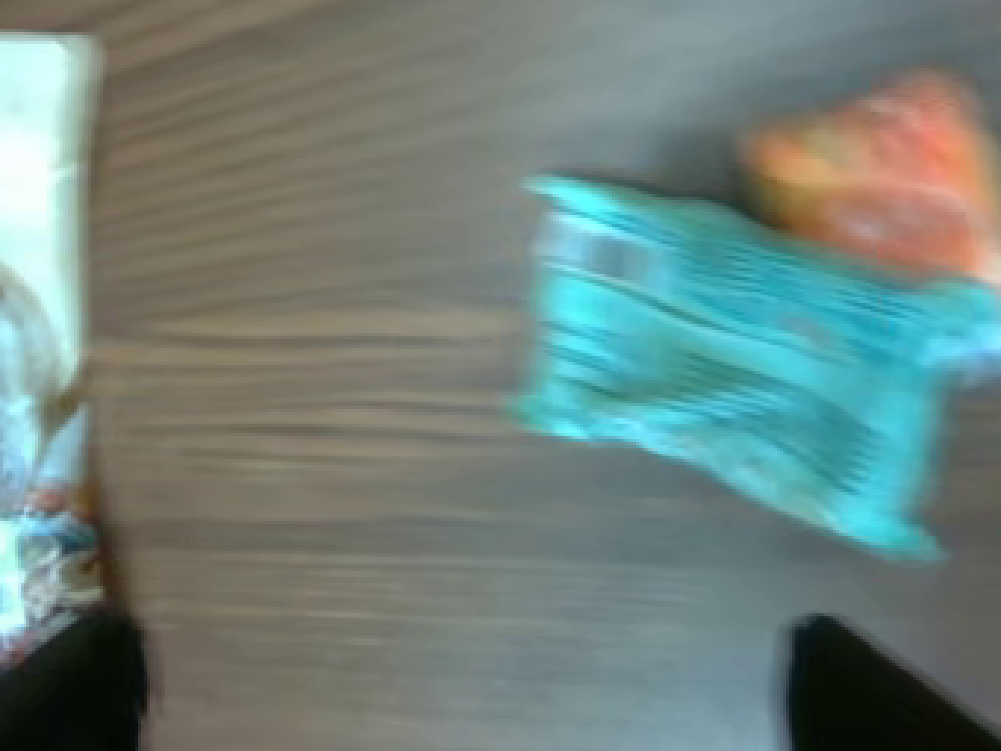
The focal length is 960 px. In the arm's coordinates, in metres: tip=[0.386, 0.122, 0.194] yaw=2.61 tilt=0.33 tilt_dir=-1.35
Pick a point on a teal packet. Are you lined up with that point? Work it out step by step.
Teal packet: at (740, 354)
Where the gripper would land: (636, 319)
Gap right in the picture ≈ 0.028 m
Gap up in the picture ≈ -0.007 m
Picture right, in the arm's axes = (cos(yaw), sin(yaw)) = (cos(2.61), sin(2.61)) = (-0.862, 0.507)
Picture up, in the arm's axes = (-sin(yaw), cos(yaw)) = (-0.507, -0.862)
Move = gap right · picture right + gap up · picture up = 0.028 · (-0.862, 0.507) + (-0.007) · (-0.507, -0.862) = (-0.021, 0.020) m
New position = tip + move = (0.386, 0.122) + (-0.021, 0.020) = (0.365, 0.142) m
Distance to move = √((-0.021)² + 0.020²) = 0.029 m
Lined up (within 0.02 m)? 0.029 ≥ 0.02, so no
